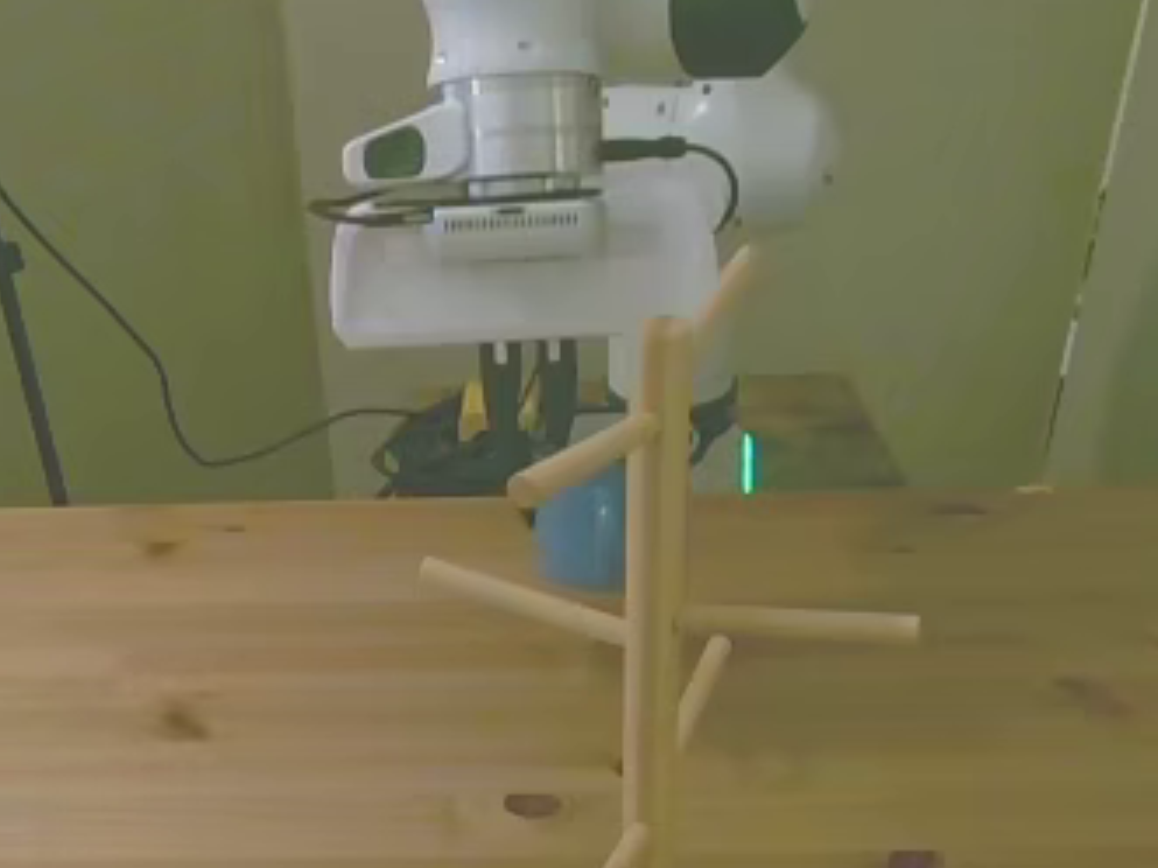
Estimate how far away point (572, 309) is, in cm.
69.4
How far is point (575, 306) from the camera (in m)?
0.69
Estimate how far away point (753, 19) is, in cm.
68.7
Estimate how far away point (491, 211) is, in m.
0.68
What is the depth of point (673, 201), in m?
0.68
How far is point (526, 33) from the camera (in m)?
0.64
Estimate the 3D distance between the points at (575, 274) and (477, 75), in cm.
10.6
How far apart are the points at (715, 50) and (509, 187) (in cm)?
13.3
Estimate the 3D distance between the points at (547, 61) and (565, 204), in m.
0.07
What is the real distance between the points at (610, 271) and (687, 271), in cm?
3.8
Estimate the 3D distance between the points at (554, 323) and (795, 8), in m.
0.20
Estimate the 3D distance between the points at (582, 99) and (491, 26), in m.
0.06
